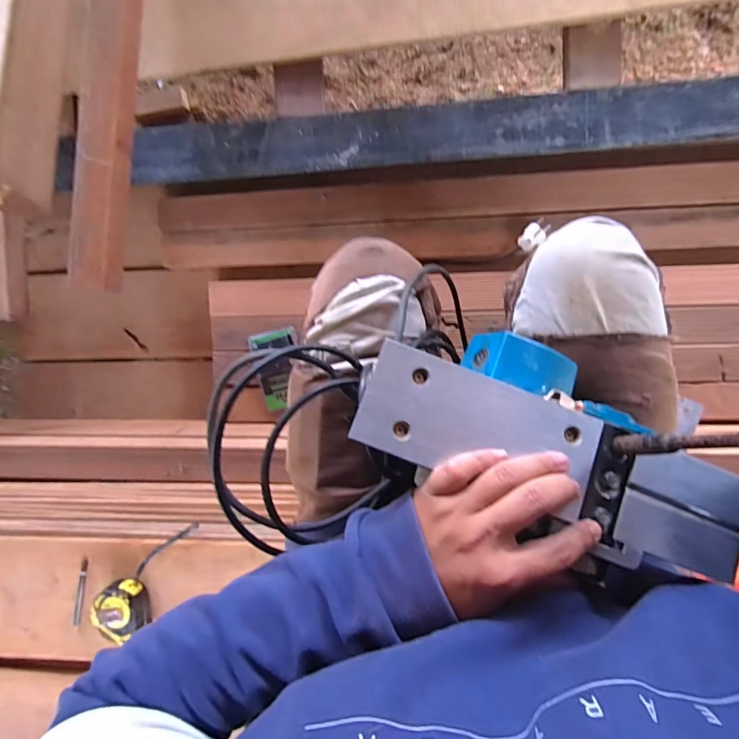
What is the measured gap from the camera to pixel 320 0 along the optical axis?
0.75 m

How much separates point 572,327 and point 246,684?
1.204 feet

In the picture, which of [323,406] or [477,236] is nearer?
[323,406]

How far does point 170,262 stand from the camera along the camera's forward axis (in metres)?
0.87

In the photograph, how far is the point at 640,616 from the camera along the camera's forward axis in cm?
27.2

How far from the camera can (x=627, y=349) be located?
0.36 m

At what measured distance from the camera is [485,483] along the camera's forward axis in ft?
0.89

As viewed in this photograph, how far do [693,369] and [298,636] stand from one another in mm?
872

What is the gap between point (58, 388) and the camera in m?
0.90

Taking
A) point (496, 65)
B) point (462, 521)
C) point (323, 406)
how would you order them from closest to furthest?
point (462, 521) < point (323, 406) < point (496, 65)

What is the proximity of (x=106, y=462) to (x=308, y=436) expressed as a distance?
0.81 metres

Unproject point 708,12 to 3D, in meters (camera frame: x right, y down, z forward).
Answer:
(1.221, -1.285, 1.541)

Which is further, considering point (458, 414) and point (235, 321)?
point (235, 321)

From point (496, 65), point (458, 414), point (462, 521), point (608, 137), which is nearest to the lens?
point (462, 521)

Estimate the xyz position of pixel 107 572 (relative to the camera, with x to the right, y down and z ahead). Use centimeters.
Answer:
(-39.5, 30.7, 64.5)

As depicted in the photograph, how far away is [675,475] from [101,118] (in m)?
0.90

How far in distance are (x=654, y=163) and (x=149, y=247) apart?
0.96m

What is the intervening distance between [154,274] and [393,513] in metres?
0.87

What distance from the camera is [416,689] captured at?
0.741ft

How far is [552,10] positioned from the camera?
69.4cm

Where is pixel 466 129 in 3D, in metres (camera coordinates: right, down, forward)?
(0.170, -0.419, 0.747)

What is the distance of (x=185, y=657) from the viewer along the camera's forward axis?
0.29 metres
